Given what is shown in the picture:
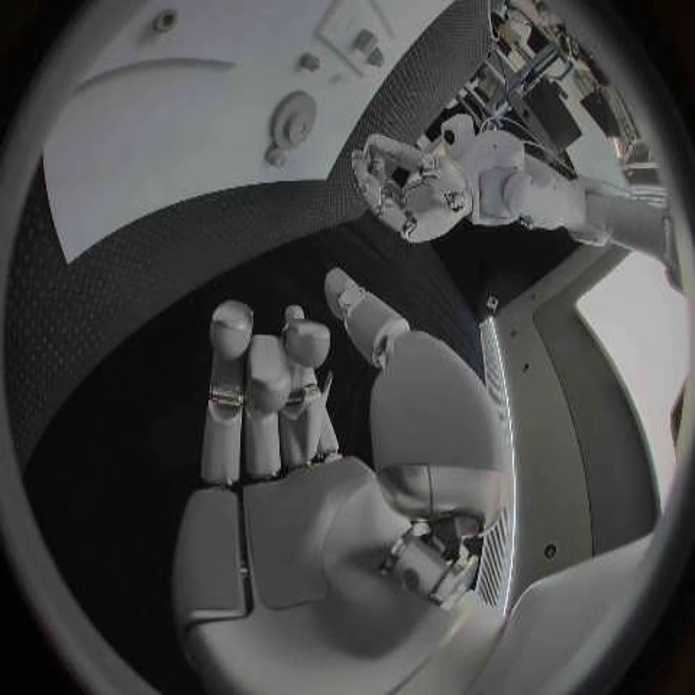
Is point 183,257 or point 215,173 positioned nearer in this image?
point 215,173

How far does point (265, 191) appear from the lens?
22.8 cm

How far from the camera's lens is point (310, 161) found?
0.243m

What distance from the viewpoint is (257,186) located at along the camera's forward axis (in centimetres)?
20.7

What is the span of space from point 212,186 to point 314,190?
0.217 meters

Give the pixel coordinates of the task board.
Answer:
[161, 146]

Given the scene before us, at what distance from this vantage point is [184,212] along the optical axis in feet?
0.473

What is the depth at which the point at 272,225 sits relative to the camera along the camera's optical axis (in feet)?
0.986

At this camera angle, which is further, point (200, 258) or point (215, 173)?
point (200, 258)

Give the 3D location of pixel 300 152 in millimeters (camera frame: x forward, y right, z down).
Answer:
(214, -58, -212)

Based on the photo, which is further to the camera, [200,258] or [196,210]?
[200,258]

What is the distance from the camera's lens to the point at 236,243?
0.840 ft

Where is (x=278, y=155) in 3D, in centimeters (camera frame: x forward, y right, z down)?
(17.5, -7.3, -17.4)

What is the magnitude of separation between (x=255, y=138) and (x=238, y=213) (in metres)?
0.090

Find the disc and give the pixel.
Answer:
[288, 123]

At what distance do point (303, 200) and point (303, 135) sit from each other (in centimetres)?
15.3

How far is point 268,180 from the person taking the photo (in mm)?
210

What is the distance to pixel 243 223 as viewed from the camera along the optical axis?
23.9cm

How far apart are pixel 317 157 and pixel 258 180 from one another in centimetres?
10.8
